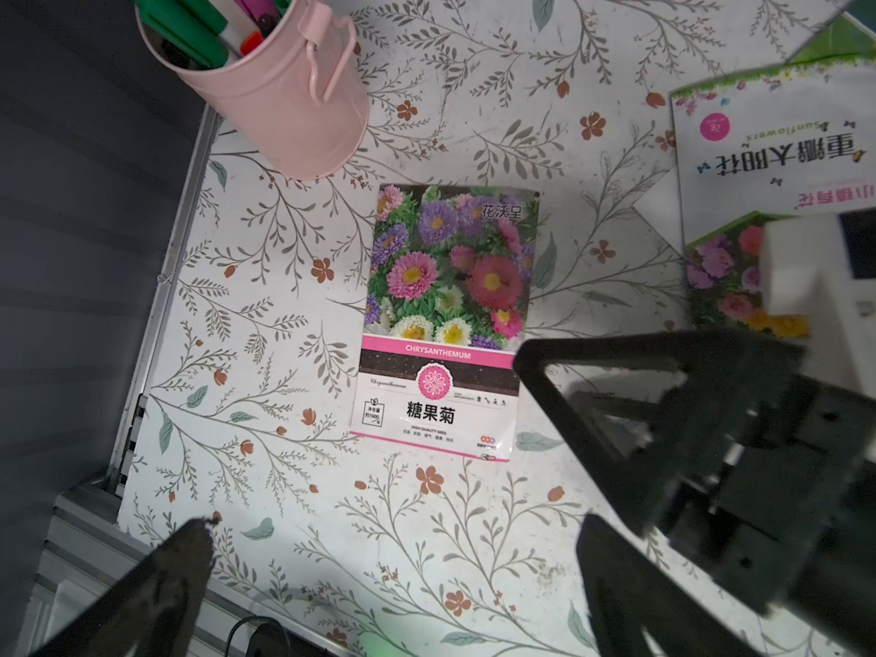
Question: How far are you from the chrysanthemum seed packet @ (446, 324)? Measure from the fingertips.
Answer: 18.0 cm

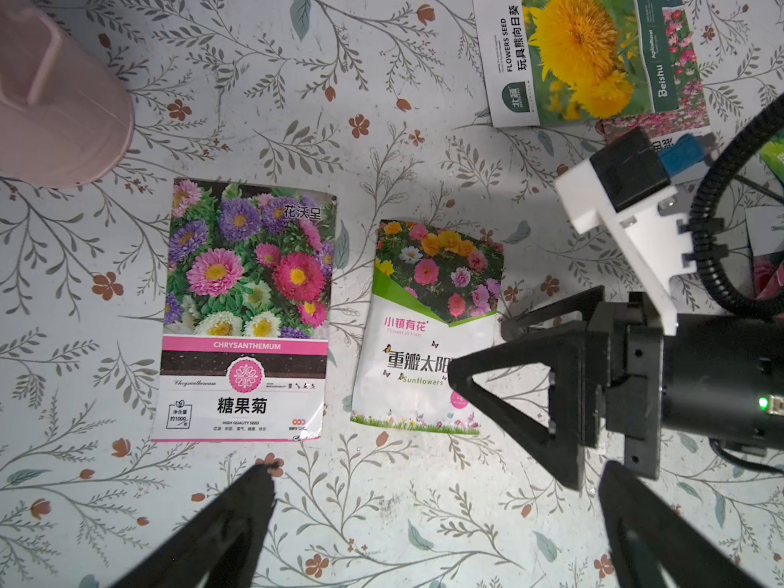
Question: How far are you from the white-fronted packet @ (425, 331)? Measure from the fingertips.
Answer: 16.8 cm

